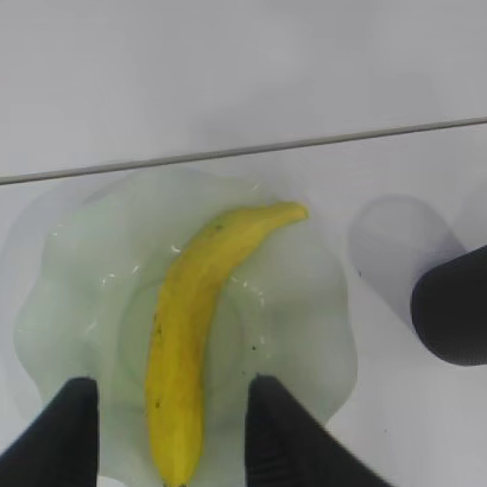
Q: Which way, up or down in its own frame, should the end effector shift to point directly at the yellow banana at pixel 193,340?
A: down
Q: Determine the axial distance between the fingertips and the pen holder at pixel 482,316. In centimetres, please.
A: approximately 23.2 cm
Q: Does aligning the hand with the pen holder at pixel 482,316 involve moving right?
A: yes
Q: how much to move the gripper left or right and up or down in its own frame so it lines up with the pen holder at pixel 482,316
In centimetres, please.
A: right: 19.6 cm / down: 8.8 cm
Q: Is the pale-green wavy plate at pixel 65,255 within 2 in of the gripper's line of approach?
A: no
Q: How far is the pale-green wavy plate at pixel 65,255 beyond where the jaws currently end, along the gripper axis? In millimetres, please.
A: approximately 264 mm
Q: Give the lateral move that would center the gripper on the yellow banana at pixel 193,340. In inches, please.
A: right: 0.6 in
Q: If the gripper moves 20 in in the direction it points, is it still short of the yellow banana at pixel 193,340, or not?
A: no
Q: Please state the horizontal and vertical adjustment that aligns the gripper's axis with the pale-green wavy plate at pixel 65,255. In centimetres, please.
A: left: 6.9 cm / down: 6.0 cm
